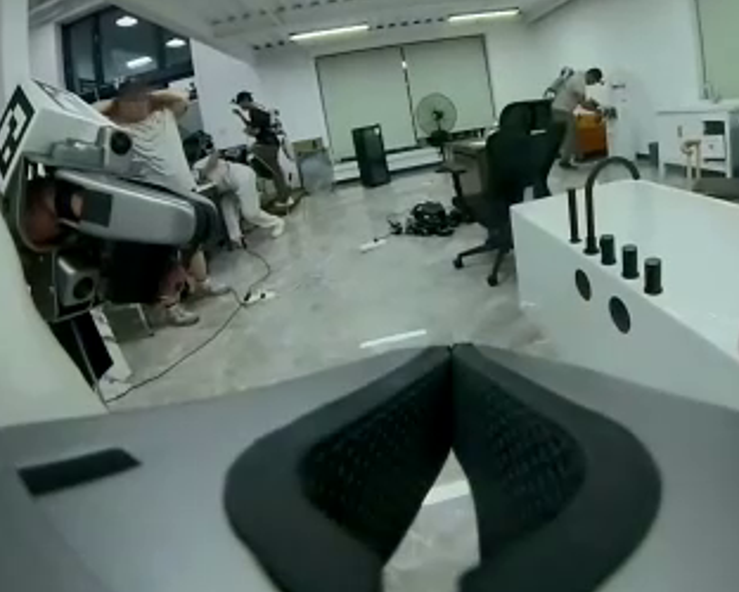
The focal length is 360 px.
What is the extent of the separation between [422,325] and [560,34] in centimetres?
536.1

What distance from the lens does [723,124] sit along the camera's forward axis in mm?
1919

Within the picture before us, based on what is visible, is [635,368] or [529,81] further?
[529,81]

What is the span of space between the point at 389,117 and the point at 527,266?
4504 mm

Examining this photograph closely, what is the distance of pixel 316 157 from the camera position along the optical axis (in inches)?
230.63

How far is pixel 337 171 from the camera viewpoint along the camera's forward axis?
19.609 ft

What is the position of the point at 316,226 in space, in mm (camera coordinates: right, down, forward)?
(-629, -782, 4163)

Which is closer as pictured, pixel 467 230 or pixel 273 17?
pixel 467 230

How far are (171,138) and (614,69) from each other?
5189 millimetres

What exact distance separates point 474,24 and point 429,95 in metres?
1.388

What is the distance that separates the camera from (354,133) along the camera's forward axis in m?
5.340

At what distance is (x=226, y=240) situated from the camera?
4082 mm

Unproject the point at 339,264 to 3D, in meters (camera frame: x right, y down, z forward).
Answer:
(-0.241, -0.251, 2.964)

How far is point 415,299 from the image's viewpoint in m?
2.189

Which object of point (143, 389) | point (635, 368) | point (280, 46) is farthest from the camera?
point (280, 46)

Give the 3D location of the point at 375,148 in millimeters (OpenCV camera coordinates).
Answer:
(38, -2310, 5371)

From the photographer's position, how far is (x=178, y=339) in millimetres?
2345

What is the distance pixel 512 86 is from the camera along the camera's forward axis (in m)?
4.592

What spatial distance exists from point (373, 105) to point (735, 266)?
17.855 ft

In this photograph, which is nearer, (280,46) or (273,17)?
(273,17)

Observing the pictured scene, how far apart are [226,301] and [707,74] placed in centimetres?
502.5

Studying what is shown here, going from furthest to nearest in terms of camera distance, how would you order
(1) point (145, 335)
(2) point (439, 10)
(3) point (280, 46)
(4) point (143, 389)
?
(3) point (280, 46), (2) point (439, 10), (1) point (145, 335), (4) point (143, 389)

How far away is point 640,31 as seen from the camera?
2.680 meters
